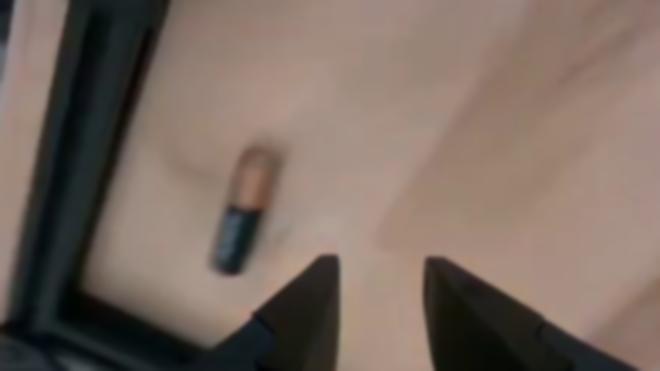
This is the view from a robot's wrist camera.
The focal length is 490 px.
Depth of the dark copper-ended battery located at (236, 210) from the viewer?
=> Roughly 18.2 cm
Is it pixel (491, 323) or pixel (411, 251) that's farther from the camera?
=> Pixel (411, 251)
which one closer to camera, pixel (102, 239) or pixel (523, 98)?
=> Pixel (523, 98)
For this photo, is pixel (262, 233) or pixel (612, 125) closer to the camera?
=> Pixel (612, 125)
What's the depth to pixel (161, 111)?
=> Roughly 17.2 cm
